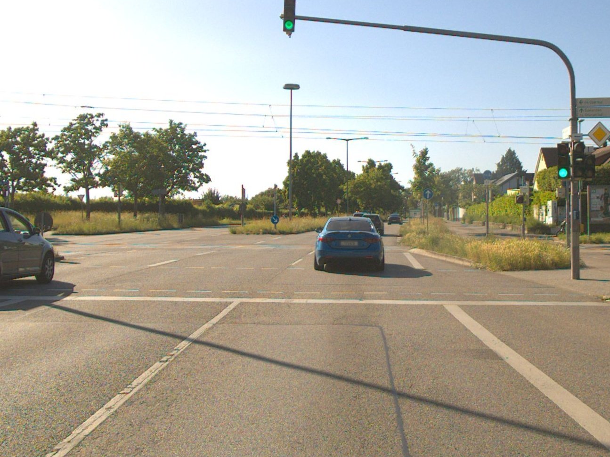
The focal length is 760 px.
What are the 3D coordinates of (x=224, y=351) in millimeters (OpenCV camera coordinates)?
(-842, 1246, 8162)

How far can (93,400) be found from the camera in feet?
20.3

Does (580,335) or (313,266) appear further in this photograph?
(313,266)

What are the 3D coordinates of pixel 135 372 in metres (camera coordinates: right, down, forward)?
(-1.58, 1.28, 7.26)

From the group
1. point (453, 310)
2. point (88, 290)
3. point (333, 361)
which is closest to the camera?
point (333, 361)

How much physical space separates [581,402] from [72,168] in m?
76.7

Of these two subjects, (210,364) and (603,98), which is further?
(603,98)

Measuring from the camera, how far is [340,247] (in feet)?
62.9

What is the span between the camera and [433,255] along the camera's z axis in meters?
27.2

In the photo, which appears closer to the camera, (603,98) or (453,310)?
(453,310)

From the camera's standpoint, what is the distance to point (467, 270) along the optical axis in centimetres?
2046

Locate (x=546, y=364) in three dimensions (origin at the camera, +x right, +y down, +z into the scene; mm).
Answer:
(2445, 1323, 7603)

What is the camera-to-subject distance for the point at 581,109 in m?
17.6

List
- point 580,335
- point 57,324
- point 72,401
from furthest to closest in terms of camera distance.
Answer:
point 57,324
point 580,335
point 72,401

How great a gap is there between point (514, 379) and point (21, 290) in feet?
34.4

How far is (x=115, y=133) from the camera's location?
262ft

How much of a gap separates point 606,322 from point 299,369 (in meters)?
5.60

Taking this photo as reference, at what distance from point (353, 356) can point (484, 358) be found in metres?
1.41

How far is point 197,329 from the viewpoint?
978 centimetres

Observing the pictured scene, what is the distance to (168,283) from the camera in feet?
52.9

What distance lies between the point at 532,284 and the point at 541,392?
10425 millimetres

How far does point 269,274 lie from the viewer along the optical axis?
60.5ft

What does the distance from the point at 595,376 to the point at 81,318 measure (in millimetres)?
6862
